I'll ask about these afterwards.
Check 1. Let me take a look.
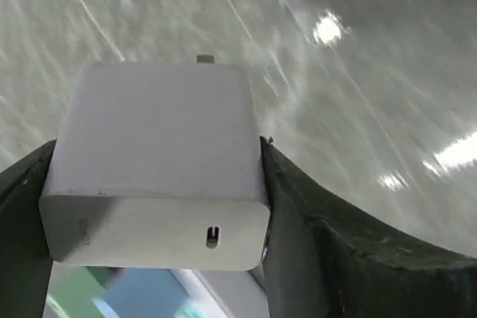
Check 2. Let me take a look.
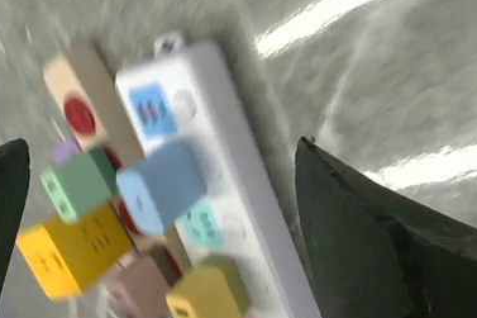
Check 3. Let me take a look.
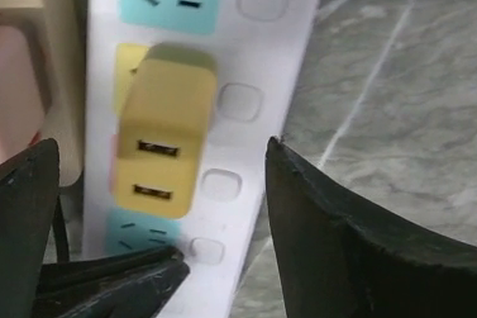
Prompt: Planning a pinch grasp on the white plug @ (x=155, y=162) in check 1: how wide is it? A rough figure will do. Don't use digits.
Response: five centimetres

